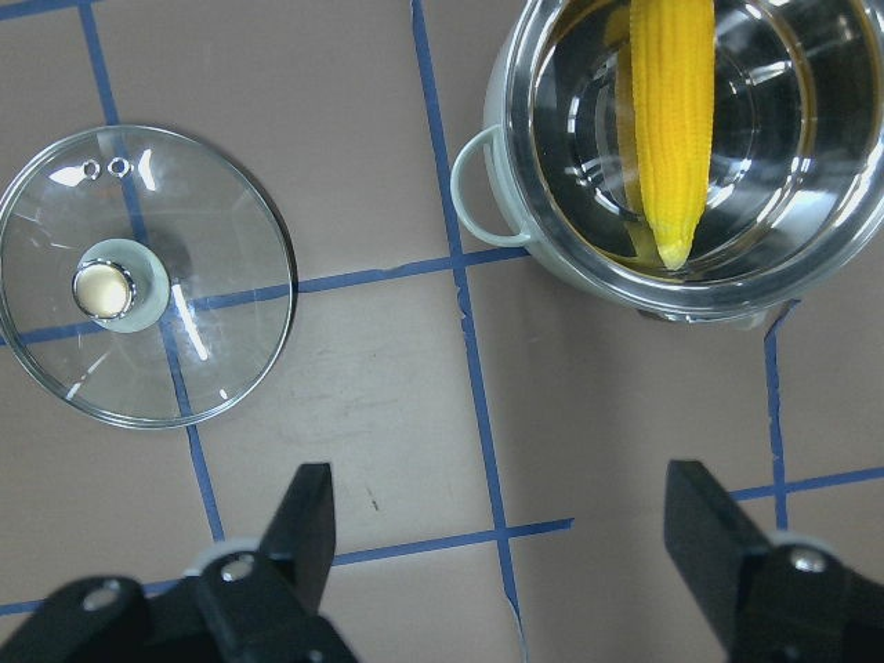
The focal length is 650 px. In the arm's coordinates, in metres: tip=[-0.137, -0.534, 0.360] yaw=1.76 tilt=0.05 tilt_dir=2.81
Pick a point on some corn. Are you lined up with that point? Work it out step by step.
Corn: pixel (670, 31)
Going straight down, the gripper lands at: (467, 303)
Error right in the image ≈ 0.124 m
Error up in the image ≈ 0.177 m
Image right, in the arm's axes = (cos(yaw), sin(yaw)) = (cos(1.76), sin(1.76)) = (-0.188, 0.982)
Image up, in the arm's axes = (-sin(yaw), cos(yaw)) = (-0.982, -0.188)
Move = error right * image right + error up * image up = 0.124 * (-0.188, 0.982) + 0.177 * (-0.982, -0.188) = (-0.197, 0.088) m
Target = tip + move = (-0.137, -0.534) + (-0.197, 0.088) = (-0.334, -0.446) m
Length of the move = sqrt((-0.197)^2 + 0.088^2) = 0.216 m
Lined up (within 0.02 m)? 0.216 >= 0.02, so no
